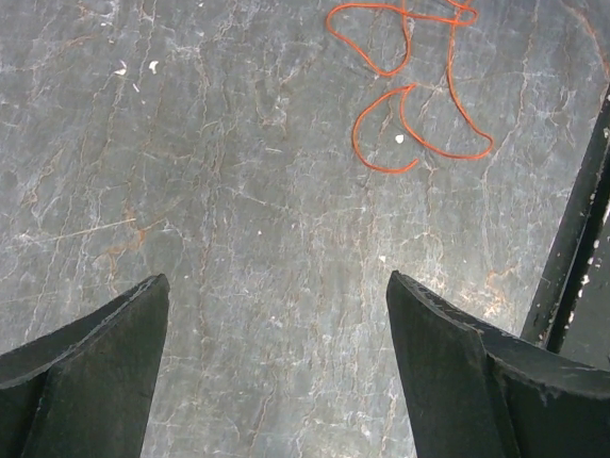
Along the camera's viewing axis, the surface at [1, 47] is 33.7 cm out.
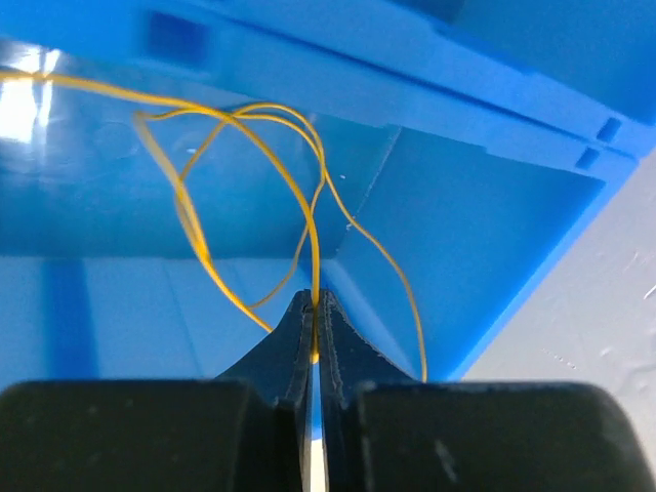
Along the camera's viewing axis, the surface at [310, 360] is 9.0 cm out.
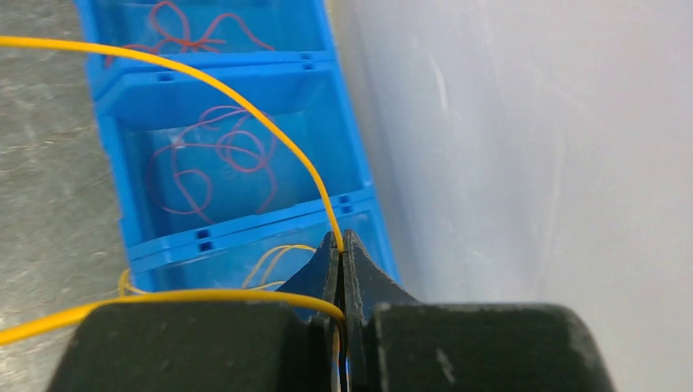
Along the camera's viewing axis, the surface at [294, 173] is 45.0 cm out.
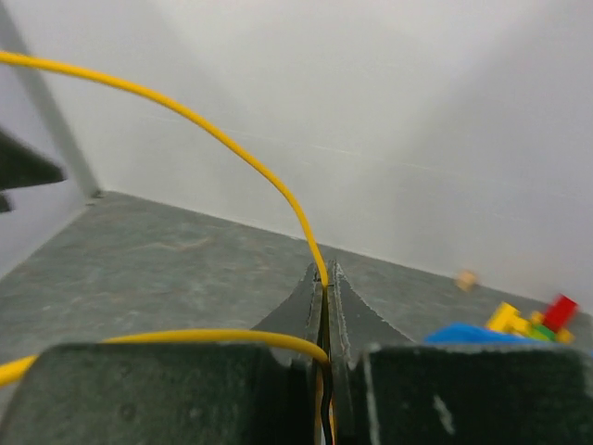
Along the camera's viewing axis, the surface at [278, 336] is 8.0 cm out.
